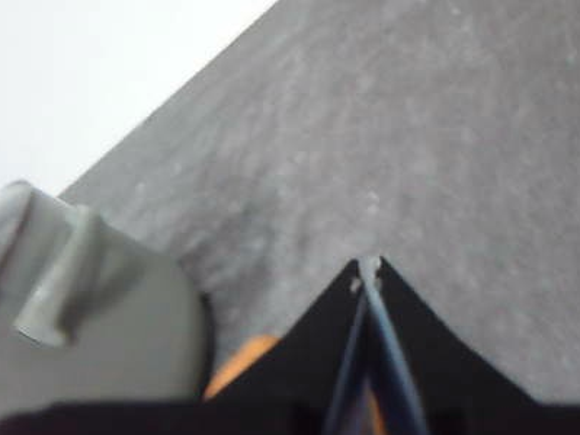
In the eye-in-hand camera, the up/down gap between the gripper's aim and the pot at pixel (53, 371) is 137 millimetres down.
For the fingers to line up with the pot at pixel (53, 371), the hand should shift 148 millimetres left.
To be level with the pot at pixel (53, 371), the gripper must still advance 136 millimetres.
